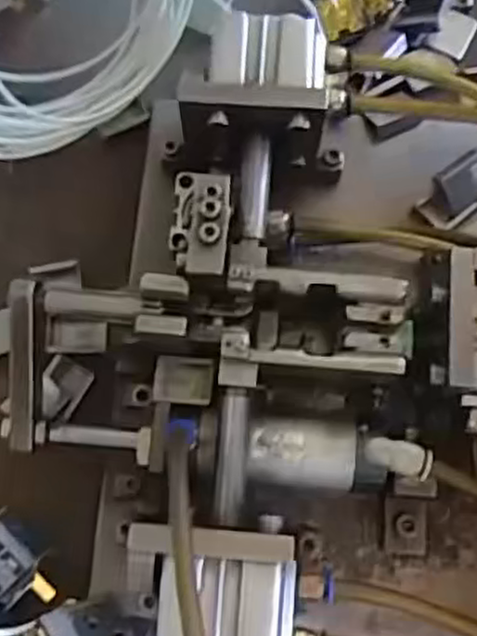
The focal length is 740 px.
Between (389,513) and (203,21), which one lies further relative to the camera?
(203,21)

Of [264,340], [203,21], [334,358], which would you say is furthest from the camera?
[203,21]

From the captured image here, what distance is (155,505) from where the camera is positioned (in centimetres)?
39.3

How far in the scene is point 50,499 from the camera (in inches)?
16.80

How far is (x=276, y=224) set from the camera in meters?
0.397

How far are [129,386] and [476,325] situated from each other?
0.604 feet

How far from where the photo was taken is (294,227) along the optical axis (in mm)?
398

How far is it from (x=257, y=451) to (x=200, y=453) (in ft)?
0.093

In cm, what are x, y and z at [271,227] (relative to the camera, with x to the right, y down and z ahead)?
(1.8, -4.8, 39.8)

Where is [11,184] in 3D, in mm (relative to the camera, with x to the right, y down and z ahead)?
(-136, -80, 447)

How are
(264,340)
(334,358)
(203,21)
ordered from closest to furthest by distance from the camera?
(334,358)
(264,340)
(203,21)

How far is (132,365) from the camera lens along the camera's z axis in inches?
16.01

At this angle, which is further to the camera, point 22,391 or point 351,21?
point 351,21

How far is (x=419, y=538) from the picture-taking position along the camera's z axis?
38.1 cm

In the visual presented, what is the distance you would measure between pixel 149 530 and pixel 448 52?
1.132 feet

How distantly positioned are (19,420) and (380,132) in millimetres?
269

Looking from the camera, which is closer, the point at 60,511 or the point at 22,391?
the point at 22,391

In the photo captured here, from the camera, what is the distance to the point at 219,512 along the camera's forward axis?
35.4 cm

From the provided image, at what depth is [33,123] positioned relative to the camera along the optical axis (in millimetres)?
414

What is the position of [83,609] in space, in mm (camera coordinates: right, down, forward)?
(-76, 144, 364)

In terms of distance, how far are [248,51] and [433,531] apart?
278mm

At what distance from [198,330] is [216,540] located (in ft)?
0.351

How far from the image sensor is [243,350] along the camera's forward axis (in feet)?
1.150
